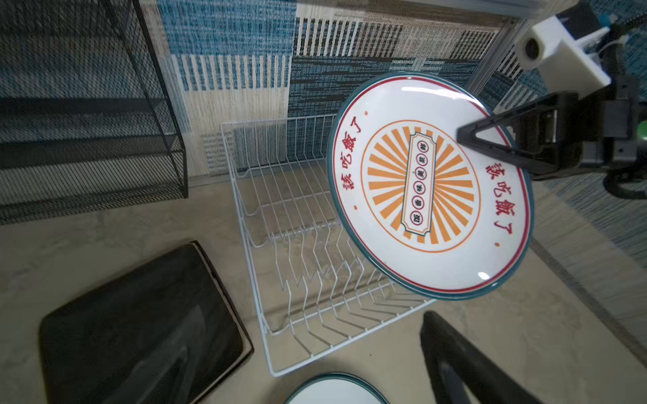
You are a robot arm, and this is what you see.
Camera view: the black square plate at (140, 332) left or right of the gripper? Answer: left
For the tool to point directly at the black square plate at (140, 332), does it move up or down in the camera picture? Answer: down
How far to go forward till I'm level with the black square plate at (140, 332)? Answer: about 5.5 in
